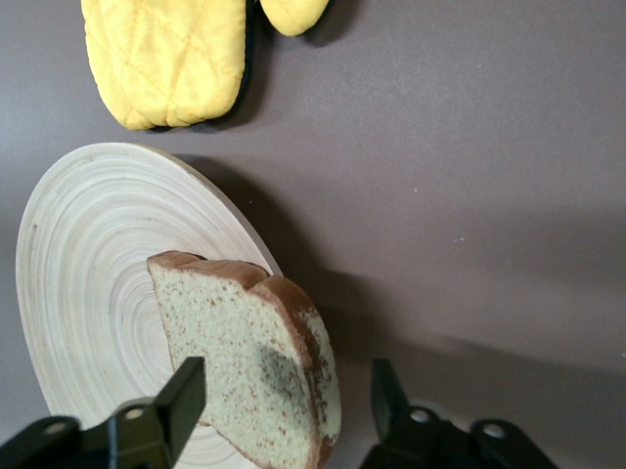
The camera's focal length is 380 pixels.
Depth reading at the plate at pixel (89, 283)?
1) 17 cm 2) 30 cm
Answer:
2
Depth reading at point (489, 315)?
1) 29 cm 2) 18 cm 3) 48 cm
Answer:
2
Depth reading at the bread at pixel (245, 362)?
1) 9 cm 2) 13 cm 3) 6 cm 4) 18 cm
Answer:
4
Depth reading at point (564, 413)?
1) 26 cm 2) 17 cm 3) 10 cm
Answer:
2
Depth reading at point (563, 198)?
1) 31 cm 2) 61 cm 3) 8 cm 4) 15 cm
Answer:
4
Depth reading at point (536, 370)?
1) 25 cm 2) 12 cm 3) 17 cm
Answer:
3
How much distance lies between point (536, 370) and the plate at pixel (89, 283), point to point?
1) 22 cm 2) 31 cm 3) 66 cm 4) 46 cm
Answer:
2
